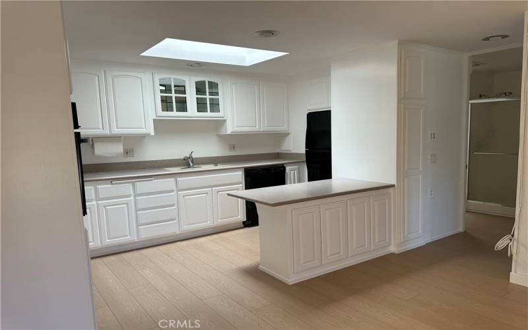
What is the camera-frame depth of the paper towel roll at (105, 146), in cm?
416.4
